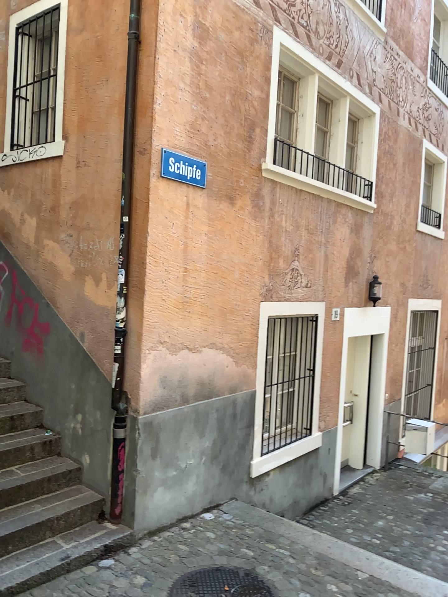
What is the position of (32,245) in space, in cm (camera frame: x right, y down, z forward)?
(-181, -49, 467)

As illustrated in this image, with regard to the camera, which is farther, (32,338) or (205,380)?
(32,338)

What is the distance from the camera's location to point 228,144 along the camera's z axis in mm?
4359

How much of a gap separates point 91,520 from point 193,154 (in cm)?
297

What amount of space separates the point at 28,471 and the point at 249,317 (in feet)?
7.59

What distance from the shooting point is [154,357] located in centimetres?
384

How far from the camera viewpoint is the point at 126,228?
383 cm

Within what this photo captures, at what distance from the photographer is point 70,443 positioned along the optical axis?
4152mm

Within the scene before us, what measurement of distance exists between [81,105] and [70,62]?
45 centimetres

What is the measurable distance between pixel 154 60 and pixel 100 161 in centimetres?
91

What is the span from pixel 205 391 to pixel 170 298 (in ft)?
3.17

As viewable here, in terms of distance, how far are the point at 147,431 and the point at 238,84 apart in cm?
307

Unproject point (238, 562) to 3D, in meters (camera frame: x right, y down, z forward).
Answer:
(0.09, 1.90, 3.56)

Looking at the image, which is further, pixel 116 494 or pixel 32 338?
pixel 32 338

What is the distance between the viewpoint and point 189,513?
14.0 ft

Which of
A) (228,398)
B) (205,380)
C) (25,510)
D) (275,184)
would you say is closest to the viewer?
(25,510)

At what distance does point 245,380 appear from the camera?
15.8 ft

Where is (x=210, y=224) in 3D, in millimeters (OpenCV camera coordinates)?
(-128, -623, 4246)

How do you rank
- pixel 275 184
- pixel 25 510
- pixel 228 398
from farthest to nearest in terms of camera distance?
pixel 275 184, pixel 228 398, pixel 25 510

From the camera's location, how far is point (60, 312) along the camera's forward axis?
4.36 meters

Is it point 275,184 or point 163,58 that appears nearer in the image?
point 163,58

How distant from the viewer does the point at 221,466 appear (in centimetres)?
461

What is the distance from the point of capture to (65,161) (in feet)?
14.3
